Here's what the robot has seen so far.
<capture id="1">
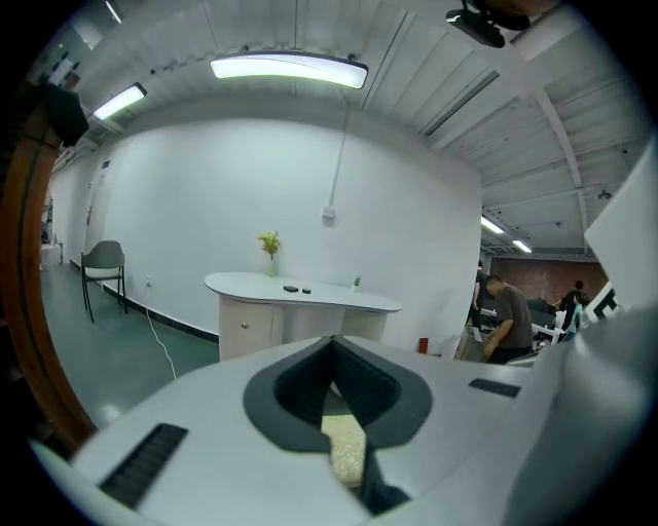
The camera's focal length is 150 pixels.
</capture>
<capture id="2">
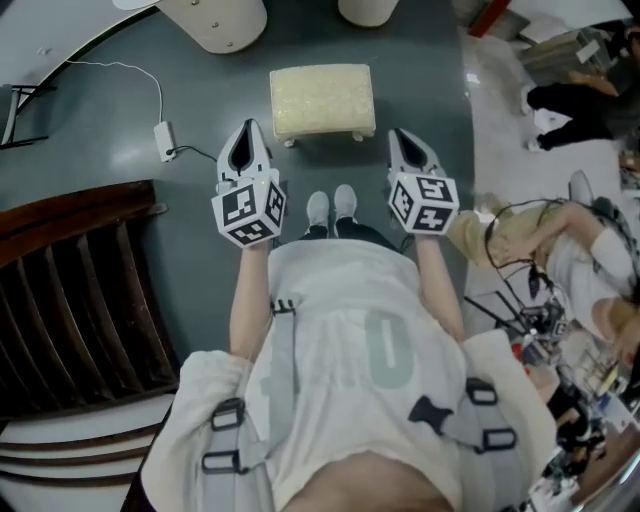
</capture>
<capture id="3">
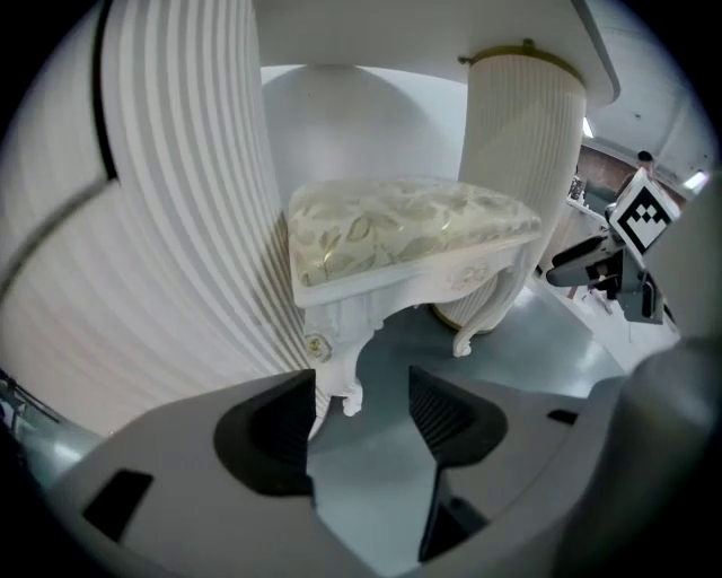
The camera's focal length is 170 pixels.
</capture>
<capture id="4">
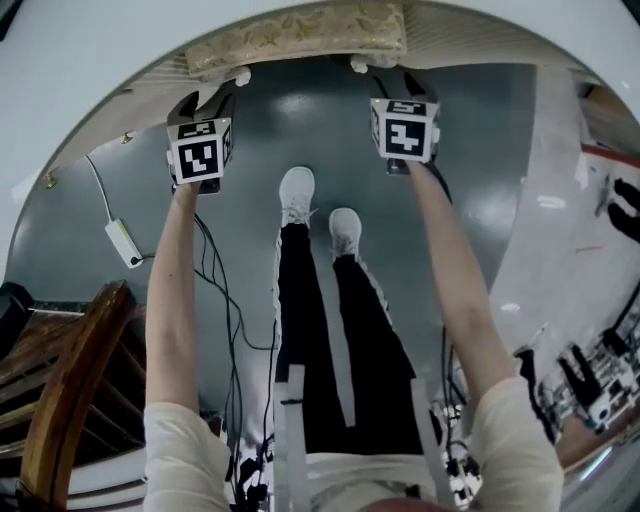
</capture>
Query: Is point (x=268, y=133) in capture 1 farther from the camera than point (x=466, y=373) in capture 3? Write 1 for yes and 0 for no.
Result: 1
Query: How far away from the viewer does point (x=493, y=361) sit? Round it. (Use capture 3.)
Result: 42 cm
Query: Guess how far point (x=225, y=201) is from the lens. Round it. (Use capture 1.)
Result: 111 cm
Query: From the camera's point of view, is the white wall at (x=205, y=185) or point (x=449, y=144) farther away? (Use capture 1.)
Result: point (x=449, y=144)
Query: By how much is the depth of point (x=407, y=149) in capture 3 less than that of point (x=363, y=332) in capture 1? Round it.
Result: 38 cm
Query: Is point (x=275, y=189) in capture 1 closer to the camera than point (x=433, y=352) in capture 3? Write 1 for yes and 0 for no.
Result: 0
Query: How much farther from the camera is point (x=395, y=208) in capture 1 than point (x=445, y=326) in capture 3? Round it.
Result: 78 cm
